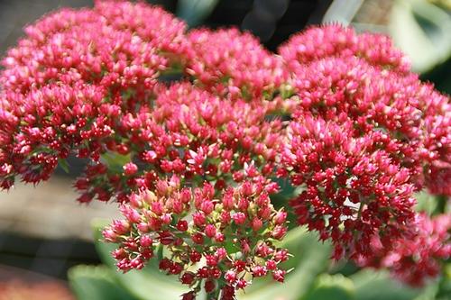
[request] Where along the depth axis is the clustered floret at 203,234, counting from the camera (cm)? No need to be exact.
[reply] 37 centimeters
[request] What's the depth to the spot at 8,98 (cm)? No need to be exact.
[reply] 40 centimeters
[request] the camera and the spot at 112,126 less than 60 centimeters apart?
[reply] Yes
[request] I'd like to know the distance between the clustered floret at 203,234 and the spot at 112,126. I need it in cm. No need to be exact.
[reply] 5 centimeters
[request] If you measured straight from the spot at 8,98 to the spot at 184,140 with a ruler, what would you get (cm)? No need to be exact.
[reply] 6 centimeters
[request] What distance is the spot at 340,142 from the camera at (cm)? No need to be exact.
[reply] 38 centimeters
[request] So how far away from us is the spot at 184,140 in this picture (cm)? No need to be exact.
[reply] 39 centimeters
